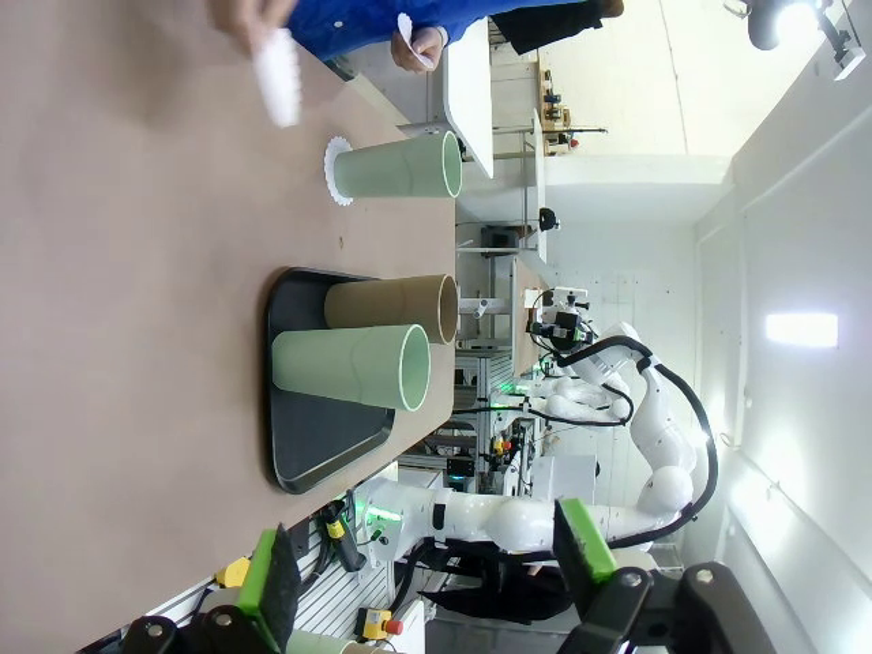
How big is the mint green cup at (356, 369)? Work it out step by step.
Actual size ≈ 16.4 cm
Edges: (272, 373), (429, 367)
Apparent size = √((429 − 272)² + (373 − 367)²) = 157 px
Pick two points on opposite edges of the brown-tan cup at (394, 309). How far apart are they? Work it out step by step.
Actual size ≈ 16.4 cm
Edges: (324, 309), (457, 309)
Apparent size = 457 − 324 = 133 px
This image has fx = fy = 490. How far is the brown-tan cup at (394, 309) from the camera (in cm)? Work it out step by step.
Distance = focal length × actual size ÷ apparent size = 490 × 16.4 ÷ 133 = 60.4 cm
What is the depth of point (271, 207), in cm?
48.5
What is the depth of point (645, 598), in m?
0.084
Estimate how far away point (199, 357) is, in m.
0.406
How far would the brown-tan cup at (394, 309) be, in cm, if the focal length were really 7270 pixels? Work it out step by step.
Distance = focal length × actual size ÷ apparent size = 7270 × 16.4 ÷ 133 = 896.5 cm
